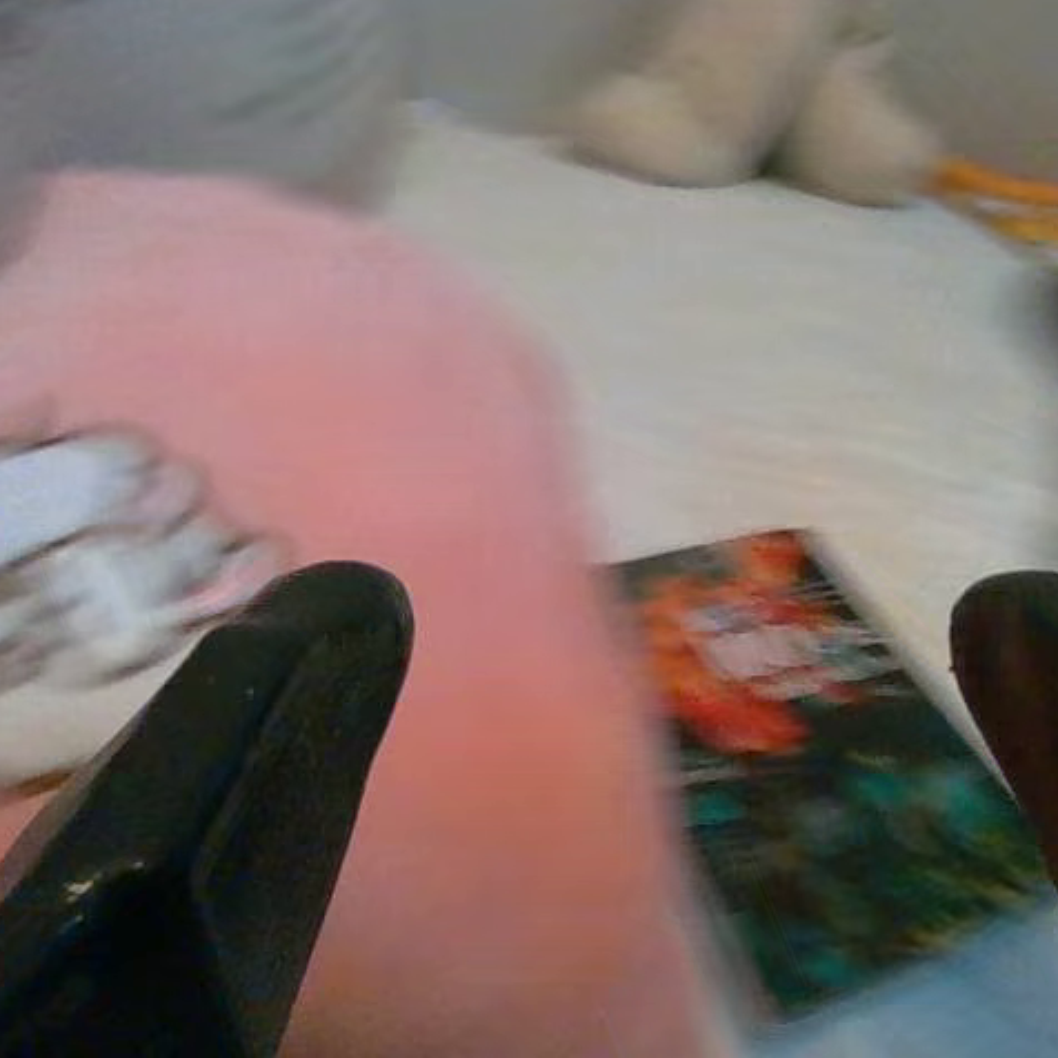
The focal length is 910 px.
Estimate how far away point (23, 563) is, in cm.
18.6
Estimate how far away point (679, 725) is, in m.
0.37
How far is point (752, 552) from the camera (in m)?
0.46
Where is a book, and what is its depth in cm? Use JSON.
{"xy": [854, 834], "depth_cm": 34.6}
